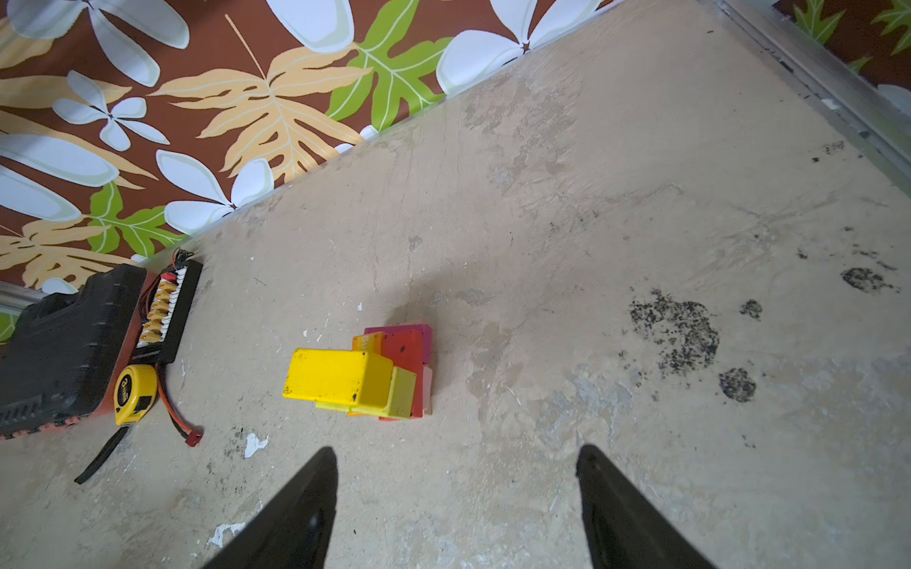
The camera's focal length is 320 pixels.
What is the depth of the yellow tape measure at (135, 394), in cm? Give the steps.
Real span ≈ 6.6 cm
Opposite edges: (135, 364), (135, 421)
Span in pixels = 421 - 364 = 57 px
Depth = focal length × real span / span in pixels = 320 × 6.6 / 57 = 37.1 cm
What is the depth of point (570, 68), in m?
0.350
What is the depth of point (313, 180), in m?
0.452
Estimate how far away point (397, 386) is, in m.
0.208
